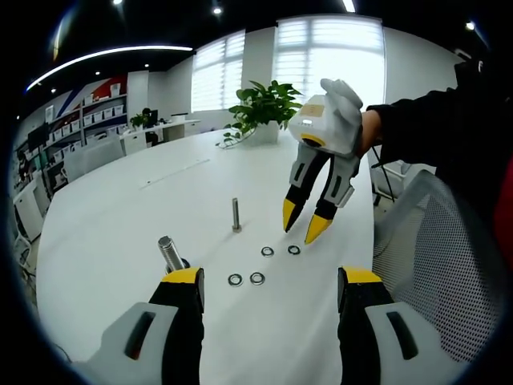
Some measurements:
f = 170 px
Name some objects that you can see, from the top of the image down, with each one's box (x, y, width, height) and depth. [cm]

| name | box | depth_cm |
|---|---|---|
| white window blind | [192, 31, 53, 81] | 290.9 |
| green potted plant | [216, 80, 86, 68] | 83.1 |
| green potted plant | [130, 114, 17, 17] | 219.6 |
| large silver bolt | [232, 198, 9, 35] | 28.4 |
| large silver bolt | [158, 236, 27, 35] | 15.8 |
| small metal washer | [288, 245, 13, 10] | 25.4 |
| small metal washer | [261, 246, 13, 11] | 24.8 |
| small metal washer | [250, 272, 15, 14] | 20.5 |
| small metal washer | [228, 274, 15, 13] | 20.0 |

